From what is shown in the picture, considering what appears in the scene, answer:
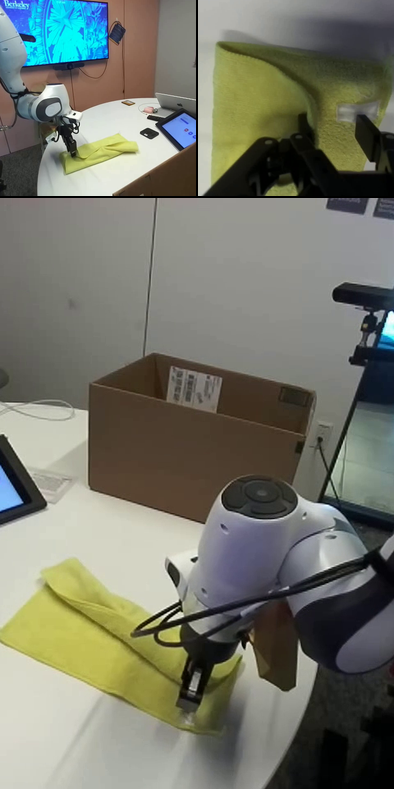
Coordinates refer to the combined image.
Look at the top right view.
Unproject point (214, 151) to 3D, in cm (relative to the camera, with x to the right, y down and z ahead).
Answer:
(-7.7, 5.0, 18.8)

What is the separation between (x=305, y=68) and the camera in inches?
6.39

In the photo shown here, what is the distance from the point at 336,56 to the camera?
0.16 m

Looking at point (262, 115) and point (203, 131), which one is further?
point (203, 131)

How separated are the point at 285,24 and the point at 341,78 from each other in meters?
0.06

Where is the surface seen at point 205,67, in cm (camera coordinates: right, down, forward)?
(-7.7, -2.6, 17.1)

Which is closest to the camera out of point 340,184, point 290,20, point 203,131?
point 340,184

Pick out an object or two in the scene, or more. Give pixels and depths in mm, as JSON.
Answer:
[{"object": "white tag", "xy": [345, 112], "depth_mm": 173}]

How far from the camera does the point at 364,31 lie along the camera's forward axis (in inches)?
6.00

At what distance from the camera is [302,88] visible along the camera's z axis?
0.16m

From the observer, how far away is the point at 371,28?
15.2 cm

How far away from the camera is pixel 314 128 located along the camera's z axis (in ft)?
0.54

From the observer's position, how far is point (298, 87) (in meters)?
0.16

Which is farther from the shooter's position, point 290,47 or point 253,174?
point 290,47

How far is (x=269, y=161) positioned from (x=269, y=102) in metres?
0.07

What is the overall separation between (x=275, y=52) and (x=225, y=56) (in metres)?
0.04

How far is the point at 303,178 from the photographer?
9.8 centimetres

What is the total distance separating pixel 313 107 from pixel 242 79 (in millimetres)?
64
